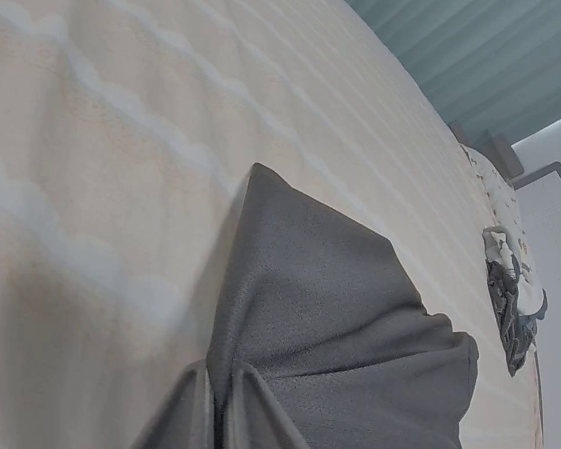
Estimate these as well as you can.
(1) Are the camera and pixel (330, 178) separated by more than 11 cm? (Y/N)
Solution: Y
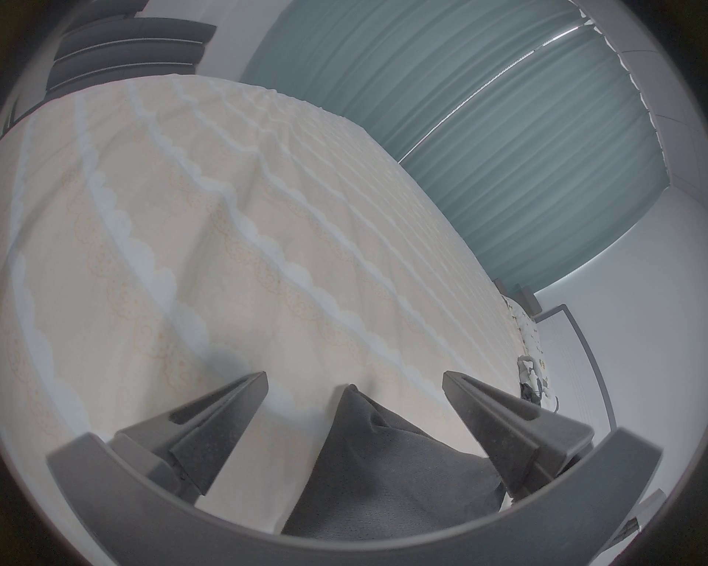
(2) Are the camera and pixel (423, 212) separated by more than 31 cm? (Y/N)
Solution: Y
